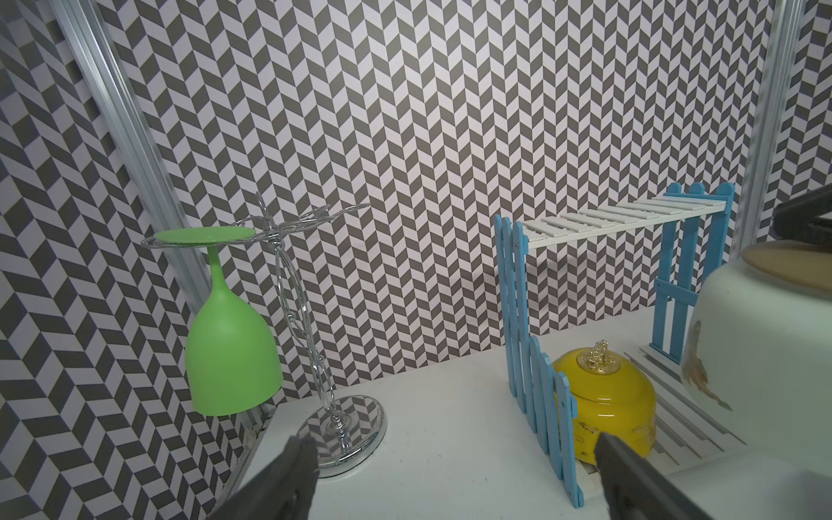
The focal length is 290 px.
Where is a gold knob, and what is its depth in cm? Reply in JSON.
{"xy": [596, 360], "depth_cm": 36.3}
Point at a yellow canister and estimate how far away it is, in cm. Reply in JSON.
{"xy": [613, 392], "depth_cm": 34.2}
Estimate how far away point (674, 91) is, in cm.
58.9
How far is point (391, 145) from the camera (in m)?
0.515
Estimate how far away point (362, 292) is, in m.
0.579
